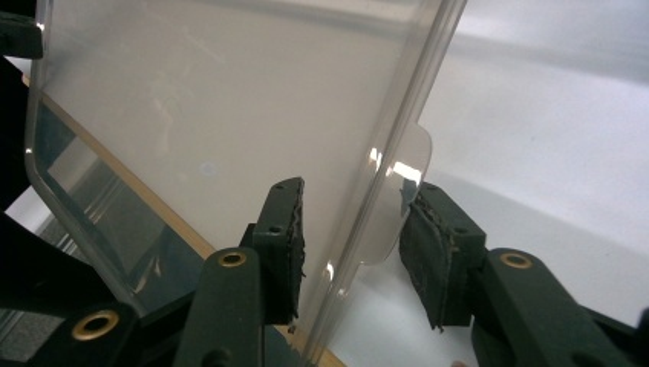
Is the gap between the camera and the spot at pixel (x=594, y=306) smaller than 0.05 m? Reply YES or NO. NO
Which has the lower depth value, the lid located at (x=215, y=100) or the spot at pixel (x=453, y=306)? spot at pixel (x=453, y=306)
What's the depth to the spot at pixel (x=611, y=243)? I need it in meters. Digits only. 0.095
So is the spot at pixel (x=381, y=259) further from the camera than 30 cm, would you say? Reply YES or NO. NO
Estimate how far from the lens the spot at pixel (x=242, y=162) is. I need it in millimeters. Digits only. 162
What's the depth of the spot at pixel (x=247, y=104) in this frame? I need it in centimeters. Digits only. 17.6
